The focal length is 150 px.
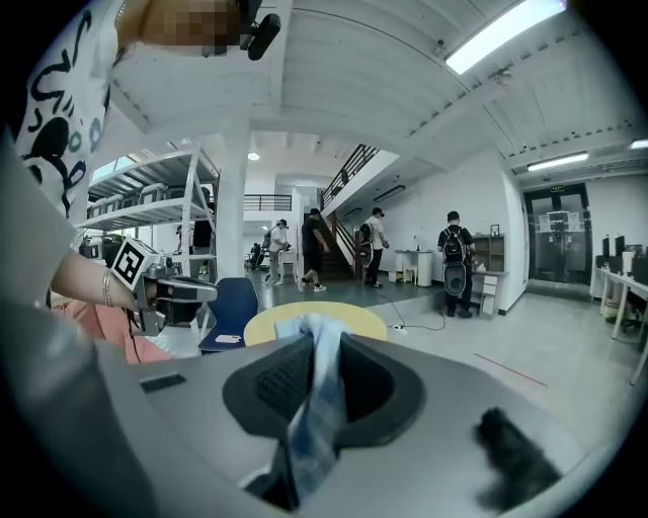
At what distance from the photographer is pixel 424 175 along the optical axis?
10.110 feet

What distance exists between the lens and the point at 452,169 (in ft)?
7.662

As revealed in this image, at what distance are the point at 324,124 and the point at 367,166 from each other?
2009 mm

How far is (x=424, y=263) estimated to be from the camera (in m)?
2.858

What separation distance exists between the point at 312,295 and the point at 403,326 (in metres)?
1.511

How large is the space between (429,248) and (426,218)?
0.729 meters

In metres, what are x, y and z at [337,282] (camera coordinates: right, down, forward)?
(0.249, 0.630, 3.617)

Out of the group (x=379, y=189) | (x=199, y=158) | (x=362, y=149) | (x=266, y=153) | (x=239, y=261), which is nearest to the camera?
(x=199, y=158)

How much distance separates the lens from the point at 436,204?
2873mm

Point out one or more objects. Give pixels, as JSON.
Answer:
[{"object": "cloth", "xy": [318, 376]}]

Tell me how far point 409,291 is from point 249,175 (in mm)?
7704

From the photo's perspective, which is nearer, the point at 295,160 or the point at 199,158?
the point at 199,158

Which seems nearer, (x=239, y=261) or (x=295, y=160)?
(x=239, y=261)

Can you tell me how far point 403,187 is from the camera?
321.3 centimetres

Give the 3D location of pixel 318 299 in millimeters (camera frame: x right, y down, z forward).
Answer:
(-141, 688, 2351)

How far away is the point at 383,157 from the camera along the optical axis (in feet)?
8.703

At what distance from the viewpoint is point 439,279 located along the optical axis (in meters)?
2.891

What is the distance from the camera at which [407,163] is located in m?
2.729
